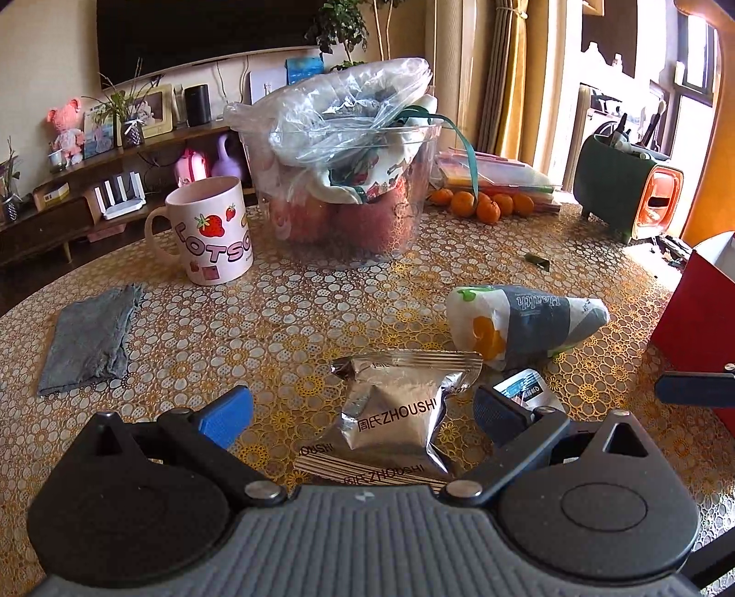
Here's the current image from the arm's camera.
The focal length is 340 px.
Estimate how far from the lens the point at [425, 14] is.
49.0 inches
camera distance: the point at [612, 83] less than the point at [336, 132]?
No
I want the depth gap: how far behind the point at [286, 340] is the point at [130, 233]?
45.1 inches
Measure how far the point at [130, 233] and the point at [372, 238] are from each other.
63.9 inches
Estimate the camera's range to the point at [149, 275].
13.9 inches
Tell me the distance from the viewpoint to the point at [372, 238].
13.8 inches
